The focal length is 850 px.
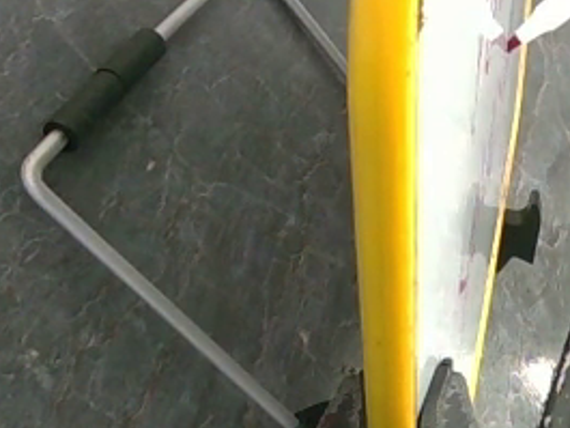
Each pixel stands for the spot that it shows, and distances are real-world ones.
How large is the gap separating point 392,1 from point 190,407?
0.615 ft

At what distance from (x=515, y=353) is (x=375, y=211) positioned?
0.311 metres

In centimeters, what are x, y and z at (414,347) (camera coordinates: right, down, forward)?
(1.5, 1.5, 9.5)

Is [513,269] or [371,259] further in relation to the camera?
[513,269]

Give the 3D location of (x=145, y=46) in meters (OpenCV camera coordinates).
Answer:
(-0.041, -0.050, 0.267)

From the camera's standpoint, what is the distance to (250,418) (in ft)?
0.828

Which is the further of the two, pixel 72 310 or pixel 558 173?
pixel 558 173

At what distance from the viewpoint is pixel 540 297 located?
40.7 cm

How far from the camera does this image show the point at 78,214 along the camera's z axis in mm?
237

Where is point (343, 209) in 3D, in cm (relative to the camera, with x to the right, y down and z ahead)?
(2.2, -0.1, 31.8)

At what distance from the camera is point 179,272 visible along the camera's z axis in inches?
9.97

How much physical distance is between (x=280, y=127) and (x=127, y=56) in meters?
0.066

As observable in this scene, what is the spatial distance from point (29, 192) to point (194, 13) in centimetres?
9.9

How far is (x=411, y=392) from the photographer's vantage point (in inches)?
3.83

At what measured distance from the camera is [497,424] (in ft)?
1.126

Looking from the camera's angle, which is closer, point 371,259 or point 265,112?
point 371,259

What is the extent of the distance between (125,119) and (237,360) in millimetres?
78

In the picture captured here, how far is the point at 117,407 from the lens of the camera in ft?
0.733

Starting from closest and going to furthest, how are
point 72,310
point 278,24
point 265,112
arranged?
point 72,310 < point 265,112 < point 278,24

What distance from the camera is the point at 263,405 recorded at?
25.5 cm

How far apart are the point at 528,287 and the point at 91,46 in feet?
0.779

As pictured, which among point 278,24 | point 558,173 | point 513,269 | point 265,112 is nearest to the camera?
point 265,112

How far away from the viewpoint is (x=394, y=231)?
0.082m
